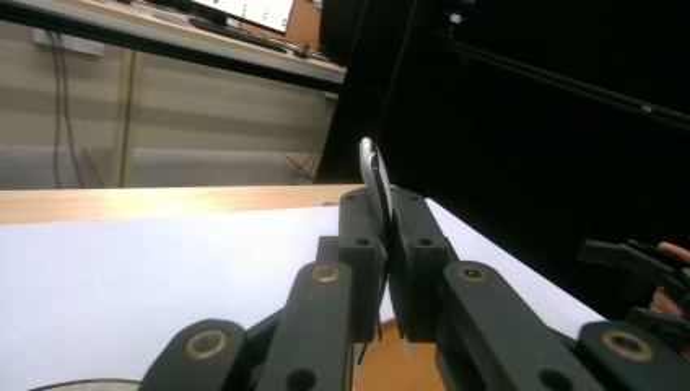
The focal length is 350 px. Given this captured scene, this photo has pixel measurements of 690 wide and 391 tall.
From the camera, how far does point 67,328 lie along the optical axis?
254 millimetres

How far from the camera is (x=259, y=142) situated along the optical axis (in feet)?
5.791

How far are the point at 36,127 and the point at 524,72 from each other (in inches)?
64.23

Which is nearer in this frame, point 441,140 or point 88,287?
point 88,287

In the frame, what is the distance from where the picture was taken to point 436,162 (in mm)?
1470

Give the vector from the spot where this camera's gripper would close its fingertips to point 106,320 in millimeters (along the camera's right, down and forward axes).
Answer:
(-193, 88, 156)

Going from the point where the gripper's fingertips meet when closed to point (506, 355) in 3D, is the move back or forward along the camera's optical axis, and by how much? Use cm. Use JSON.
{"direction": "back", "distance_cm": 6.3}

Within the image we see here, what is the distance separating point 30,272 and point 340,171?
1402mm

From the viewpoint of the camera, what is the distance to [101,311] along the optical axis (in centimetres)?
27.4

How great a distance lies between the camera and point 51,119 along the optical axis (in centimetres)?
115.1

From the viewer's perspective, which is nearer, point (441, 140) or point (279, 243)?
point (279, 243)

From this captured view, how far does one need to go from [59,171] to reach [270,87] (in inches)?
34.93

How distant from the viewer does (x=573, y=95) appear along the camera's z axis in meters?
1.110

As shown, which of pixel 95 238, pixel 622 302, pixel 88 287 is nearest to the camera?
pixel 88 287

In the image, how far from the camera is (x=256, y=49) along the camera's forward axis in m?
1.168

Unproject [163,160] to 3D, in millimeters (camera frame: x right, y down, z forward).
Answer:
(-774, -151, 1499)

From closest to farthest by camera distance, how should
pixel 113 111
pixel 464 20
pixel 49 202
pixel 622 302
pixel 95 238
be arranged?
1. pixel 95 238
2. pixel 49 202
3. pixel 622 302
4. pixel 113 111
5. pixel 464 20

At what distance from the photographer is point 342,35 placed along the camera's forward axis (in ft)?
6.703

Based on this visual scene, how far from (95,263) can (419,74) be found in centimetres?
145.5

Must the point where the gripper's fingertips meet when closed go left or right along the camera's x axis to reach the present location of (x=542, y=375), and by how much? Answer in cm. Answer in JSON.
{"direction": "right", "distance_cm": 1.8}

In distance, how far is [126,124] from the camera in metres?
1.319

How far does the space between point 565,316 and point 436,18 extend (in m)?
1.305

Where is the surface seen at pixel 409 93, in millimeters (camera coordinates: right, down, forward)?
(283, -452, 1560)

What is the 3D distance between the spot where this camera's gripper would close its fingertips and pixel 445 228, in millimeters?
561

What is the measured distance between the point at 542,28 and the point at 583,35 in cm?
13.3

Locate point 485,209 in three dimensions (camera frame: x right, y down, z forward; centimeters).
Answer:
(52.6, 5.0, 132.1)
